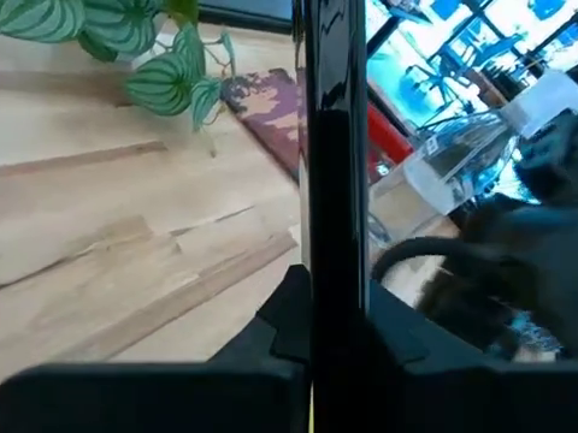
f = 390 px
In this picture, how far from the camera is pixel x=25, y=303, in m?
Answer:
Looks like 0.232 meters.
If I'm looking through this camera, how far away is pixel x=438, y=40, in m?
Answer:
Somewhere near 3.581 meters.
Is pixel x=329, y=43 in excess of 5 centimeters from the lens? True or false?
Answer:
True.
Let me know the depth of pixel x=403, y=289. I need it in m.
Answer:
0.481 meters from the camera.
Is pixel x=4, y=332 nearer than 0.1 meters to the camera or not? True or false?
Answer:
False.
